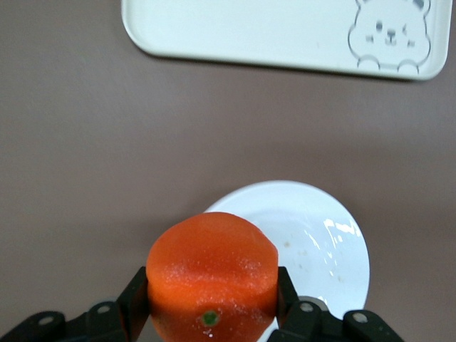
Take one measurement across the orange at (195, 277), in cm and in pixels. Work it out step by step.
Actual span ≈ 6.5 cm
Edge pixels: (147, 277), (277, 277)
Apparent span = 277 − 147 = 130 px
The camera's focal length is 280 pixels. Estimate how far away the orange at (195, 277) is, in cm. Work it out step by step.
Depth = focal length × actual span / apparent span = 280 × 6.5 / 130 = 14.0 cm
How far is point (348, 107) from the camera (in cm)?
33.4
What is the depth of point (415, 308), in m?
0.372
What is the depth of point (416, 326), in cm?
37.5
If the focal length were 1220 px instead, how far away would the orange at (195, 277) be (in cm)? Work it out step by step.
Depth = focal length × actual span / apparent span = 1220 × 6.5 / 130 = 61.0 cm
